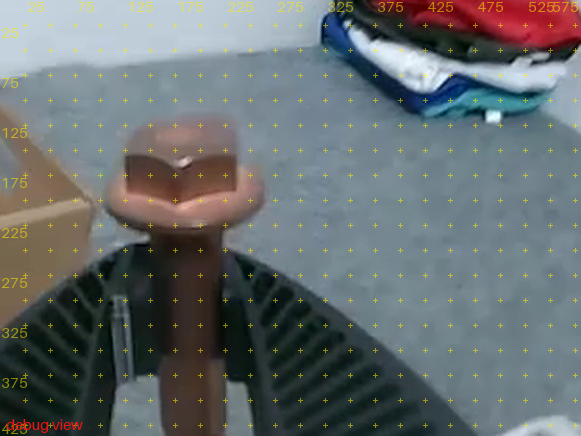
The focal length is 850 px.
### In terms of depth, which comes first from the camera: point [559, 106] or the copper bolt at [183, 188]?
copper bolt at [183, 188]

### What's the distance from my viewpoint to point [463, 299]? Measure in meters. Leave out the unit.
0.503

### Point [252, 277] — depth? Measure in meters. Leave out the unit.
0.126

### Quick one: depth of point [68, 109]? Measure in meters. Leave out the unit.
0.552

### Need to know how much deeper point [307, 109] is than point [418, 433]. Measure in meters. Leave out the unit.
0.564

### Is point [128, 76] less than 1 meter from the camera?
yes

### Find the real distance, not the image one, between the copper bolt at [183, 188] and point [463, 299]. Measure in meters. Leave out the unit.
0.409

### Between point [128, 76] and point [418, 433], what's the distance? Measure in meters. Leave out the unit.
0.560

